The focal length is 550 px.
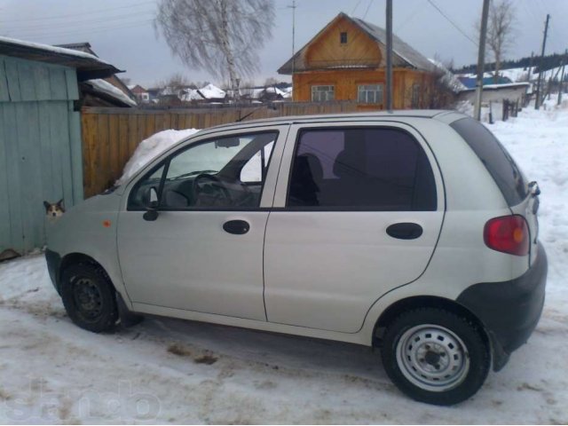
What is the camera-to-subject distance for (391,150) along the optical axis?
345cm

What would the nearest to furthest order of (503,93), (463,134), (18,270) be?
(463,134), (18,270), (503,93)

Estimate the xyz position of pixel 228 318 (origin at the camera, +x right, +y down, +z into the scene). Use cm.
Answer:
(-40, 75, 393)

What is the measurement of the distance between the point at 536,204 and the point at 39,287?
4832mm

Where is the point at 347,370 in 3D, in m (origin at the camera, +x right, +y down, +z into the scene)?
(0.45, 1.12, 3.91)

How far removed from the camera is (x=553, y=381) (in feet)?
11.9

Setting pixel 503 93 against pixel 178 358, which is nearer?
pixel 178 358

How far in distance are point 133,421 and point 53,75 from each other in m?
5.58

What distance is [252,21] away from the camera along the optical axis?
35906 millimetres

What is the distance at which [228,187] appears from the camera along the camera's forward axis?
4.13 m

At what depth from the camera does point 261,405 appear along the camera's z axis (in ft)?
11.3

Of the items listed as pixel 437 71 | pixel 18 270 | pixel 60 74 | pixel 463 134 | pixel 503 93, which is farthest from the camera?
pixel 503 93

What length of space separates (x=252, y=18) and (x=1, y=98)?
31420mm

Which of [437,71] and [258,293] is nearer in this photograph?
[258,293]

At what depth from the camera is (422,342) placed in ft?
10.9

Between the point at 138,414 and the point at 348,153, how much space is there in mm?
2092

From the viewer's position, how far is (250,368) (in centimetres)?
397

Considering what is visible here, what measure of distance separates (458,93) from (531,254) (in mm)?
32502

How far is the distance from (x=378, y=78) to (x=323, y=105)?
18.1m

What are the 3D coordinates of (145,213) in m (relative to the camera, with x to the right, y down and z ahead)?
(-1.04, 0.00, 4.16)

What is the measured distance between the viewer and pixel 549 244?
20.3ft

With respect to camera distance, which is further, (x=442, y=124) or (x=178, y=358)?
(x=178, y=358)

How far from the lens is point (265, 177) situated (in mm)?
3781
